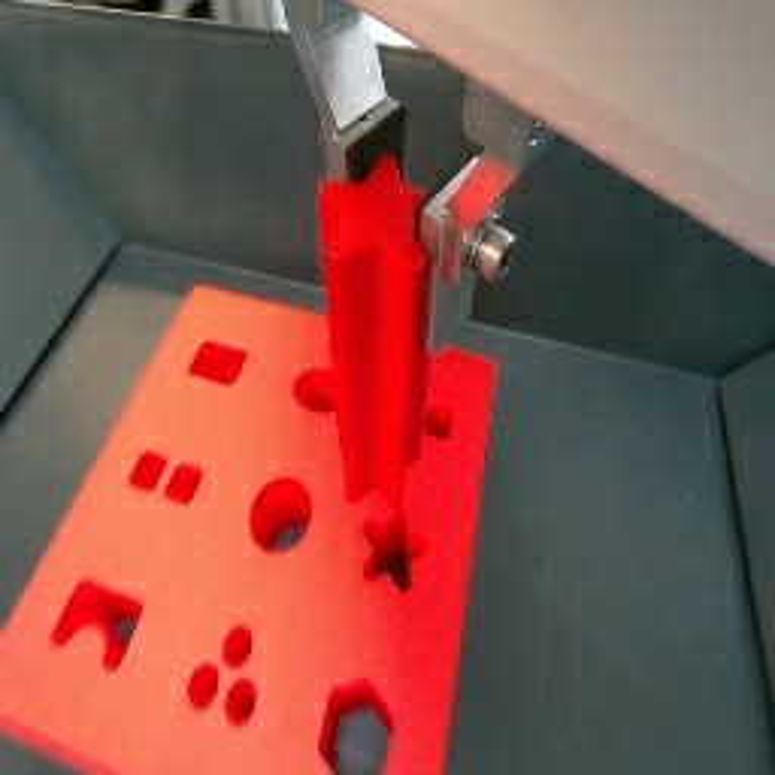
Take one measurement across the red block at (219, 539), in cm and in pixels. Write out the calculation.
True size ≈ 22.9 cm
Edges: (65, 519), (467, 571)
Apparent size = √((467 - 65)² + (571 - 519)²) = 405 px
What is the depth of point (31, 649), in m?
0.237
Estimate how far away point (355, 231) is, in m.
0.119
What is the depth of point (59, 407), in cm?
36.5
